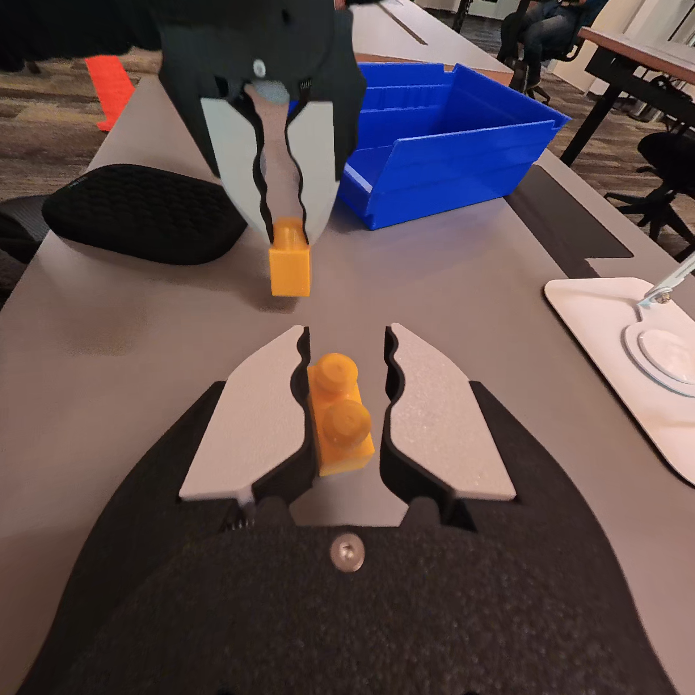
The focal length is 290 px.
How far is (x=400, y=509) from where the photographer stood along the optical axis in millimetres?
188

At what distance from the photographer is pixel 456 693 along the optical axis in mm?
37

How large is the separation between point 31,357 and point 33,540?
12.8cm

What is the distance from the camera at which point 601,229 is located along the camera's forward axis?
0.43 m

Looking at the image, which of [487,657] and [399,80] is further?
[399,80]

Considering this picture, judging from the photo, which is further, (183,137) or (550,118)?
(183,137)

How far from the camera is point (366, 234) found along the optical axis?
1.146 feet

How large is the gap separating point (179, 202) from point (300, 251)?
0.596ft

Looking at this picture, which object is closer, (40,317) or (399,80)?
(40,317)

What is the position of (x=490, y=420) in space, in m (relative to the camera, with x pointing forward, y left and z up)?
(0.080, -0.039, -0.020)

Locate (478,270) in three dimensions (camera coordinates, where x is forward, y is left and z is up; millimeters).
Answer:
(338, -152, 90)

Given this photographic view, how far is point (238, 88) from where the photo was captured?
0.489 ft

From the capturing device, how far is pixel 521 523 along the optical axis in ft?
0.19

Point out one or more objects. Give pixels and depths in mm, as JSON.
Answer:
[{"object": "two-stud orange block", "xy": [340, 413], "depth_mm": 157}, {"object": "grey table", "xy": [432, 282], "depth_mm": 316}]

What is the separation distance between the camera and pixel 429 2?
4751 millimetres

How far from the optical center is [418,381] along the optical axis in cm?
9.3

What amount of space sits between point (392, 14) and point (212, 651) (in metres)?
1.32

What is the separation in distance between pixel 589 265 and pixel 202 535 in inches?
19.03
